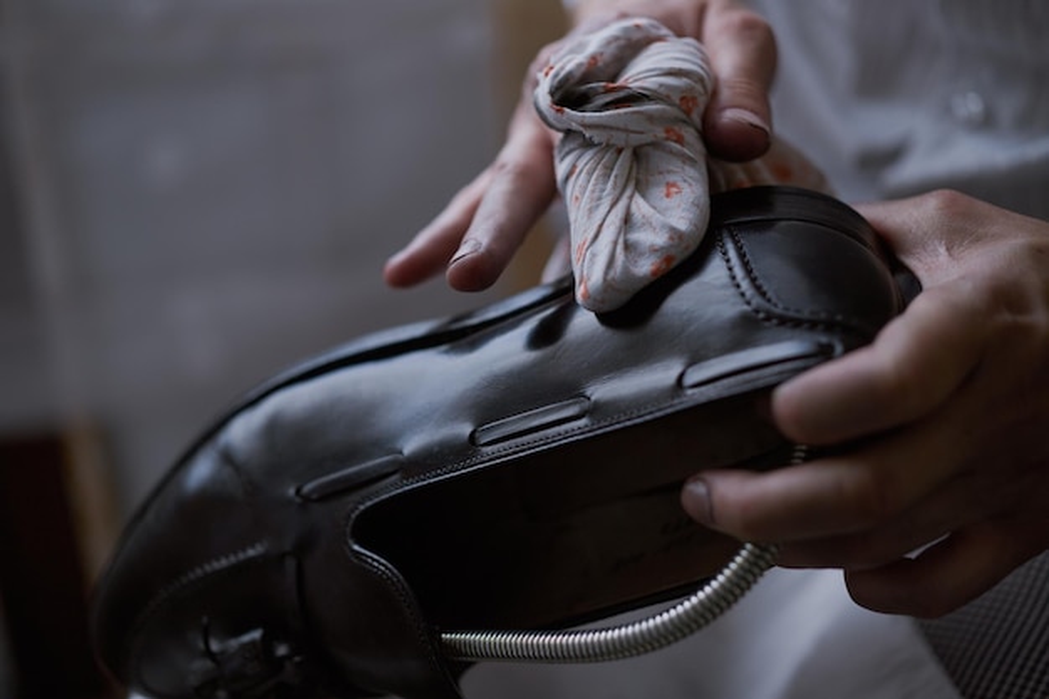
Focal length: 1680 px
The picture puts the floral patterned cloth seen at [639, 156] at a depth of 19.1in.
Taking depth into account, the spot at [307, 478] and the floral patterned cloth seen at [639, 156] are 5.6in apart.
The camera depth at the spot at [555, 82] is 19.2in.
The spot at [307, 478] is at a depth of 20.5in.
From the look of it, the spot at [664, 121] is 19.0in from the camera.
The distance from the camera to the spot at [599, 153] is 19.2in.
